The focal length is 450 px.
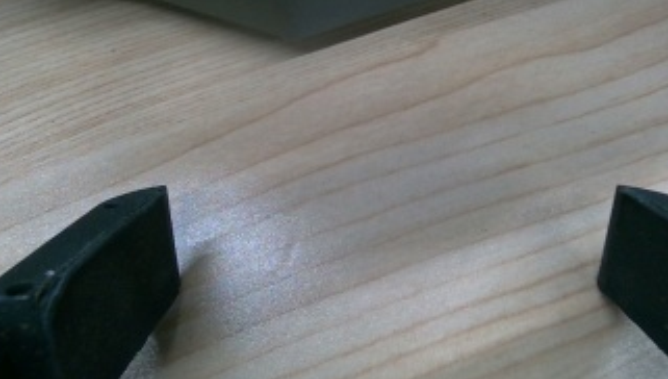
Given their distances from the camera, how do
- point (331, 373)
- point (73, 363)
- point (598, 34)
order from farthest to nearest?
point (598, 34), point (331, 373), point (73, 363)

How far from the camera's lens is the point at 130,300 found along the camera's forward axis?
0.259ft

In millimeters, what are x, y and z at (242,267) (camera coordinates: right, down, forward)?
(-25, 21, 126)

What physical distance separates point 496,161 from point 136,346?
0.107 metres

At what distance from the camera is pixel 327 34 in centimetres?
16.2

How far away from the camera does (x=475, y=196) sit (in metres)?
0.132

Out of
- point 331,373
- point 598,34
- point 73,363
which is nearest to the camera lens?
point 73,363

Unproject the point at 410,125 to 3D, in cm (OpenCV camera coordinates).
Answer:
(2.5, -2.0, 14.3)

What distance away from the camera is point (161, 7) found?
6.75 inches

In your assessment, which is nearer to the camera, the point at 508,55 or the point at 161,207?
the point at 161,207

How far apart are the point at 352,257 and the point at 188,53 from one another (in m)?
0.095

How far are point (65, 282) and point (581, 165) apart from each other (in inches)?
5.31

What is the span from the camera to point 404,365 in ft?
0.371

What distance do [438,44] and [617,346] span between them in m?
0.107

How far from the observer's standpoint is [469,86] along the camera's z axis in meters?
0.149

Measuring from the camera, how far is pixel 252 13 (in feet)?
0.481

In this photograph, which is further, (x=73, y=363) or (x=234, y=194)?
(x=234, y=194)

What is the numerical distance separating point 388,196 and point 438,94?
0.135 feet

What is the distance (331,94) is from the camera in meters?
0.150

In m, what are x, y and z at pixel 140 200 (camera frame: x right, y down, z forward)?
(-0.037, 0.002, 0.086)

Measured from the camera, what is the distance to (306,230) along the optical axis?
0.130m

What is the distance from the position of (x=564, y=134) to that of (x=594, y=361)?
0.220 ft

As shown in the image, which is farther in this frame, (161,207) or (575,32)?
(575,32)
